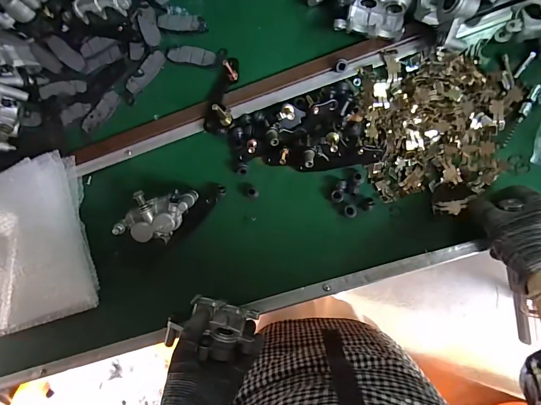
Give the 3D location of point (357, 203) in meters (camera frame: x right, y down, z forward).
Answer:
(0.116, 0.002, 0.434)

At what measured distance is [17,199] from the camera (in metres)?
0.43

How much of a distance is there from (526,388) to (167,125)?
0.52 metres

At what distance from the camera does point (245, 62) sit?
0.48 meters

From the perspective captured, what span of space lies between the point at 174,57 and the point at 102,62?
0.398 feet

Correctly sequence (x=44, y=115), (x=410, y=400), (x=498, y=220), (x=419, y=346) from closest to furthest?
(x=498, y=220) → (x=410, y=400) → (x=44, y=115) → (x=419, y=346)

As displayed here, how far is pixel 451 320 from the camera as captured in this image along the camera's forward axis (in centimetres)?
110.0

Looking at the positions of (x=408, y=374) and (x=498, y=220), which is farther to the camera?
(x=408, y=374)

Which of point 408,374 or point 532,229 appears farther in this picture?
point 408,374

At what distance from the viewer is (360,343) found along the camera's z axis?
54.8 cm

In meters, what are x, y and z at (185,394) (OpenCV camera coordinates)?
(-0.086, 0.195, 0.333)

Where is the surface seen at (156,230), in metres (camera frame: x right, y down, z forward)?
(-0.148, 0.036, 0.426)

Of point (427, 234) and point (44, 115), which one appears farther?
point (44, 115)

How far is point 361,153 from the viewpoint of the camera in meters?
0.42

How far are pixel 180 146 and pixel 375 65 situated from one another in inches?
11.61

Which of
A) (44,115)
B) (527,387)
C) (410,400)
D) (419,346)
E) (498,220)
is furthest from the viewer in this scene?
(419,346)

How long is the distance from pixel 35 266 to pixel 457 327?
47.00 inches

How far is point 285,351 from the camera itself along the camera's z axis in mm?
564

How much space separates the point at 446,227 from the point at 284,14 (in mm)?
371

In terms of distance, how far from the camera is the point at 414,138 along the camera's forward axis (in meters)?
0.42

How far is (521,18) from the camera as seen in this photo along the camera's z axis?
373 mm

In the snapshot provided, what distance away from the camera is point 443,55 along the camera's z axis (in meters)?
0.43

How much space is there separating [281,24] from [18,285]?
0.51m
